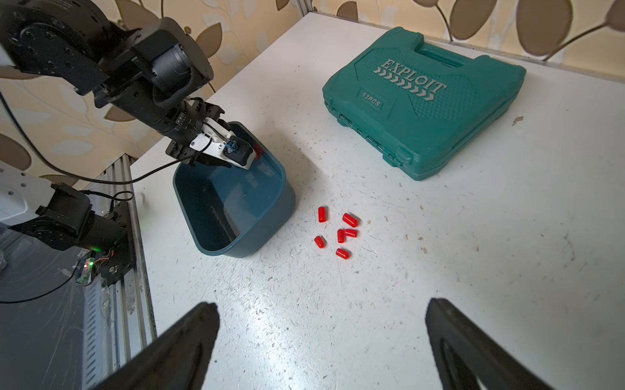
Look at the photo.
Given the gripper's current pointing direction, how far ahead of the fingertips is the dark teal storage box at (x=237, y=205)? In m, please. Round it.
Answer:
approx. 0.29m
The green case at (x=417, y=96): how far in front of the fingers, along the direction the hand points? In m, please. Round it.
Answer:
approx. 0.28m
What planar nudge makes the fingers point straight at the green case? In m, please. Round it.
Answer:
0.14m to the right, 0.06m up
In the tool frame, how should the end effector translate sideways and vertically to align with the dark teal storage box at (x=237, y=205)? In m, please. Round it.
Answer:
0.15m to the left, 0.12m down
